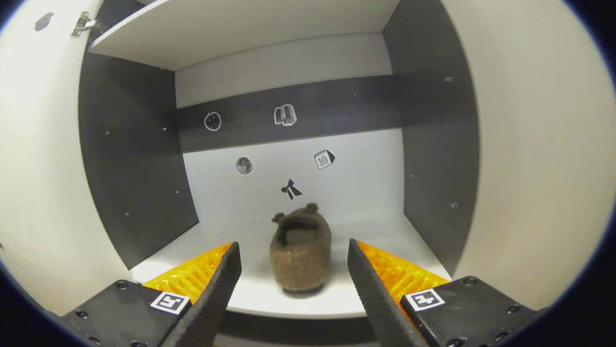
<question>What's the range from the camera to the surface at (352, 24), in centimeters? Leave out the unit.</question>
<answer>32.1</answer>
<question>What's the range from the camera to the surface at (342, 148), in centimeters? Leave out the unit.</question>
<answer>42.8</answer>
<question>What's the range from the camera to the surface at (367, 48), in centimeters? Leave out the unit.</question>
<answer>37.0</answer>
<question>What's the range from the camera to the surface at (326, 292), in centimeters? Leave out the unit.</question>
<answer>24.1</answer>
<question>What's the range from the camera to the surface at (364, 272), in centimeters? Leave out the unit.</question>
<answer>11.3</answer>
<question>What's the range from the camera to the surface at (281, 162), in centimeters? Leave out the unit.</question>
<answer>44.8</answer>
